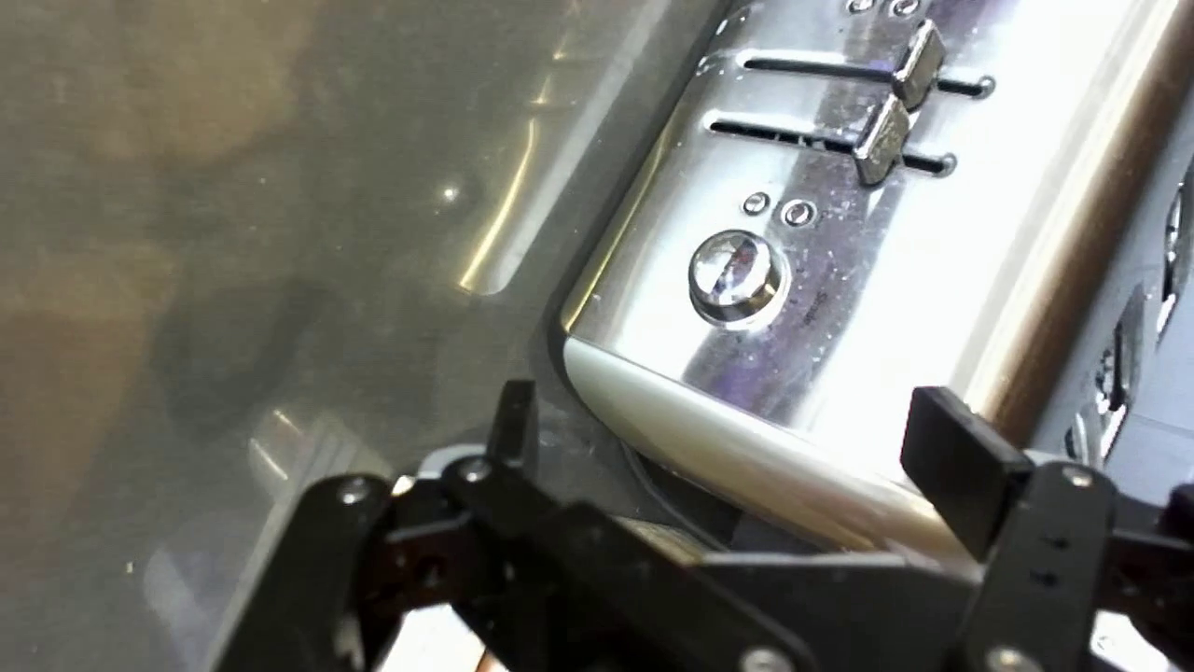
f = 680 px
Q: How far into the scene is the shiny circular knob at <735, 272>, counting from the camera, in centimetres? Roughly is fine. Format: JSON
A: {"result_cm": 28}
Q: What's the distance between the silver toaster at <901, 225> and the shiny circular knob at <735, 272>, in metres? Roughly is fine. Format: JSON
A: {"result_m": 0.06}
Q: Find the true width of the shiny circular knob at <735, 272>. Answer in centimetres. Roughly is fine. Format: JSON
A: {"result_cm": 4}
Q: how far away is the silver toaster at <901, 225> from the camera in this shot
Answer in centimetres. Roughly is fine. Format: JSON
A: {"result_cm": 26}
